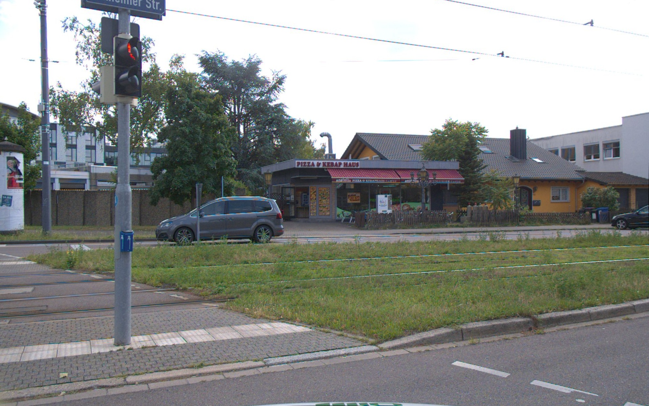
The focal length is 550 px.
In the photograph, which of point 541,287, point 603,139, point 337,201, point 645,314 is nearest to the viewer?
point 645,314

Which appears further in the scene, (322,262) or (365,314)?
(322,262)

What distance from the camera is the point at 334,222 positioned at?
35.6 meters

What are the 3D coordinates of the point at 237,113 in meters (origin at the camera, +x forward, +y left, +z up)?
(59.49, 10.07, 8.92)

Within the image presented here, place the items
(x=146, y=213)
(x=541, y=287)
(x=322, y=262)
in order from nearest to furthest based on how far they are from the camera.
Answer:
(x=541, y=287)
(x=322, y=262)
(x=146, y=213)

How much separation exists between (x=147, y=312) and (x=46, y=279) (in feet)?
15.3

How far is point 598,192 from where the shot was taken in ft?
132

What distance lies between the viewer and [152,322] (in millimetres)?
6663

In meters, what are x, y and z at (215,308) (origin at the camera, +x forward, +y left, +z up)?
(7.49, 1.57, -1.43)

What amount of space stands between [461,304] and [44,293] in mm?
6770

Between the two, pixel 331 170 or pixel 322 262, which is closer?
pixel 322 262

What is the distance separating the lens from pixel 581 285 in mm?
8992

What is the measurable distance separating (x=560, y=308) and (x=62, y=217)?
121 ft

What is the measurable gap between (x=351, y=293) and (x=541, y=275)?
13.6 ft

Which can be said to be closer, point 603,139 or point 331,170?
point 331,170

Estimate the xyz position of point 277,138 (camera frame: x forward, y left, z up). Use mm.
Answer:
(60640, 5790, 6425)

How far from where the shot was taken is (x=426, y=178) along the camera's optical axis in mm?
36385

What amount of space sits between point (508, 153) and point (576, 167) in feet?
19.3

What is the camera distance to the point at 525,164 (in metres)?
47.2

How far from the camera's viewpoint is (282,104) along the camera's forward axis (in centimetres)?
6260

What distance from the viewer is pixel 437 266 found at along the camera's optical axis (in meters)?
12.4

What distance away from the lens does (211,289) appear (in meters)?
9.20

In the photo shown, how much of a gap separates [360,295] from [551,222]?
31.7 m
